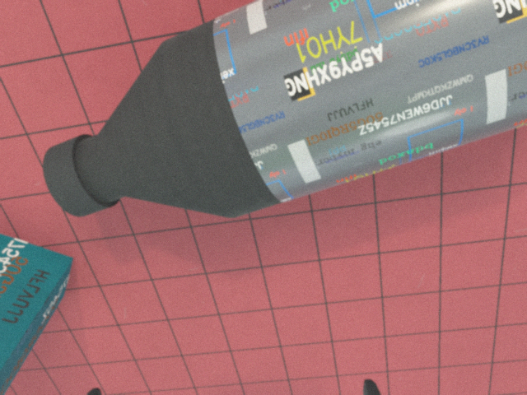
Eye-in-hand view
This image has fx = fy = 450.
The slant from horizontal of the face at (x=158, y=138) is 36 deg.
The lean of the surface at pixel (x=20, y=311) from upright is 0 deg.
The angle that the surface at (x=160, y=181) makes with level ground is 29 deg.
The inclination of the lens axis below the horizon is 59 deg.
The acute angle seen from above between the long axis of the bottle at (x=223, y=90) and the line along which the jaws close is 21 deg.
